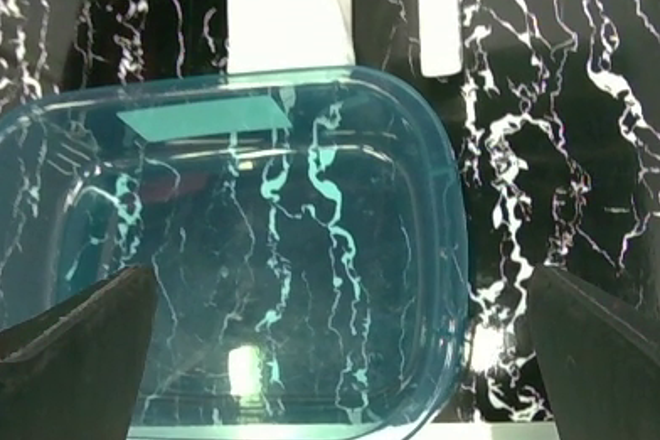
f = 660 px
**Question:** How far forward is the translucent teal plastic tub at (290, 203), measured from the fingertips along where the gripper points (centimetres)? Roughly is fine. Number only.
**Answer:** 24

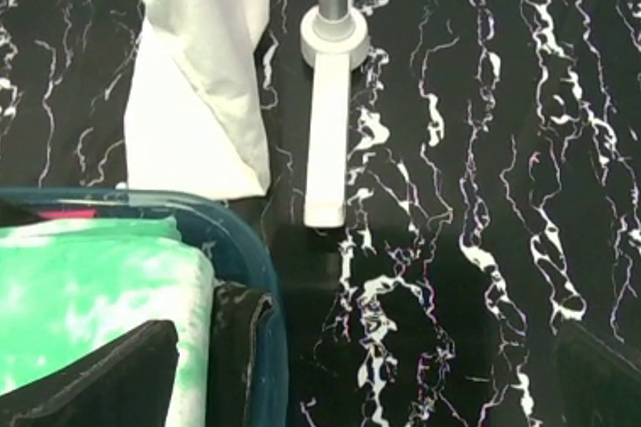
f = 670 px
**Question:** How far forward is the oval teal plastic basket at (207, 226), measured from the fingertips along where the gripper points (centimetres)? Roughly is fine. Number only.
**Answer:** 20

